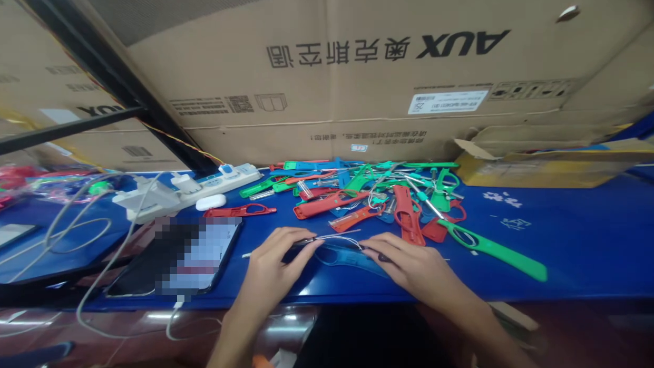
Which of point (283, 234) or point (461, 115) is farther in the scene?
point (461, 115)

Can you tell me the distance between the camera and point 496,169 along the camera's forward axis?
36.5 centimetres

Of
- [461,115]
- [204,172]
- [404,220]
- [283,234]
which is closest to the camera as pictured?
[283,234]

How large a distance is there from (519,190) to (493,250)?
0.245 m

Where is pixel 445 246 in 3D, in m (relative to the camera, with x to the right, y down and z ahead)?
(0.199, 0.139, 0.282)

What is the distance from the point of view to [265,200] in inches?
15.73

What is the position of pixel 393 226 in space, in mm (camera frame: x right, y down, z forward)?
(128, 107, 324)

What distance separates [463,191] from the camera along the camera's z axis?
40.3cm

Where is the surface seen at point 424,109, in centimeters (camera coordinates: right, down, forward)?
(20.9, -21.3, 36.2)

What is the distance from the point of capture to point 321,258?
0.899ft

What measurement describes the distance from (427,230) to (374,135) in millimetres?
301

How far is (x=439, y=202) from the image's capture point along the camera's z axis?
351 mm

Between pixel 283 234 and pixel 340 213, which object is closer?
pixel 283 234

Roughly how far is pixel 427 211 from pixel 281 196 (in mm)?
327

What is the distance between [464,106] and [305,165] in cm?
39.1

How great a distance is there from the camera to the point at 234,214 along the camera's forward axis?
369mm

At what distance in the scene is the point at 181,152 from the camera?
0.442 meters

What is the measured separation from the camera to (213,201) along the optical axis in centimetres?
39.1

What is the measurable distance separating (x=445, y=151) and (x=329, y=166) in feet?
1.067

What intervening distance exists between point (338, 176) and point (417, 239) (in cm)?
23.2

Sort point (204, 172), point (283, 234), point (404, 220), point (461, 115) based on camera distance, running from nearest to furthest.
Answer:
point (283, 234)
point (404, 220)
point (461, 115)
point (204, 172)

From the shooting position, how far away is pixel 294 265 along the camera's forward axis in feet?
0.724

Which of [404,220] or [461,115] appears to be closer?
[404,220]
